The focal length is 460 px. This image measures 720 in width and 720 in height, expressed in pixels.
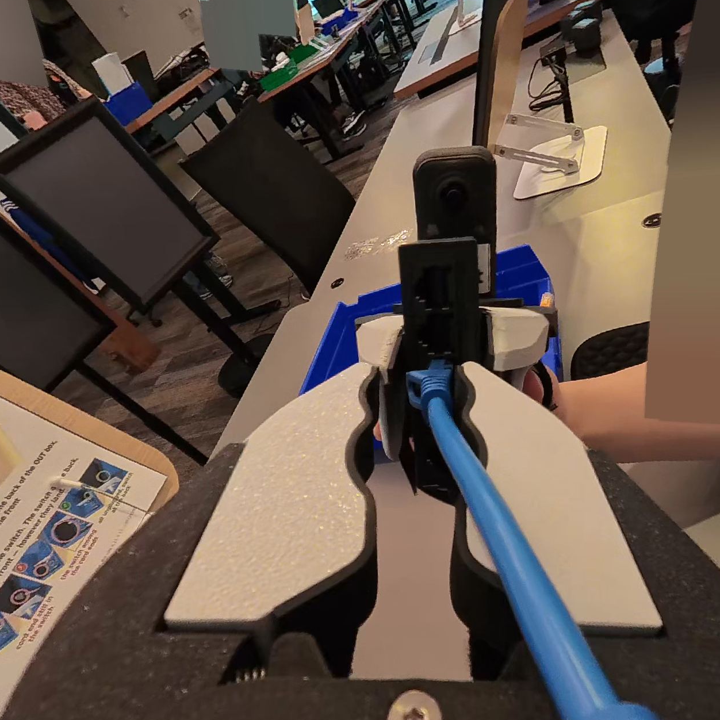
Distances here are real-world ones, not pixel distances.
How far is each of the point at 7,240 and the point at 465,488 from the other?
1235mm

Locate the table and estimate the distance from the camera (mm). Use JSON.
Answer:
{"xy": [616, 227], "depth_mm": 653}

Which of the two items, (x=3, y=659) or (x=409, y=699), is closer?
(x=409, y=699)

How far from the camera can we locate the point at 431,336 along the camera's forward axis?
154 millimetres

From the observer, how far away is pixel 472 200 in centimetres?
25.2

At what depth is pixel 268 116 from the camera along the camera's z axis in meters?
1.546

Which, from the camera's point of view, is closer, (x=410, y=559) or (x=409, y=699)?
(x=409, y=699)

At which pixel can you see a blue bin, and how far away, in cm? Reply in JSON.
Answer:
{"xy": [517, 275], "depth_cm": 57.8}

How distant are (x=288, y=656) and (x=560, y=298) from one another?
2.083 ft

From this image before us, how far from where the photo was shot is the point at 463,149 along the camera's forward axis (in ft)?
0.813

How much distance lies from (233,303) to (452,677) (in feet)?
9.062

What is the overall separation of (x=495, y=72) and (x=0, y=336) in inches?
40.74

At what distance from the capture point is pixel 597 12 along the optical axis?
136.9 centimetres

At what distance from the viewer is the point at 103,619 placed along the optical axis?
0.065 metres

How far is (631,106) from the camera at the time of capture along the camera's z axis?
0.967 metres

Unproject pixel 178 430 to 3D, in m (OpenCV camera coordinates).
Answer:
(-0.872, 0.366, 2.434)

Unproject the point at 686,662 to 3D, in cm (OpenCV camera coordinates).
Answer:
(4.2, 3.9, 5.1)

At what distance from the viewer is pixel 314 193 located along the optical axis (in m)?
1.544
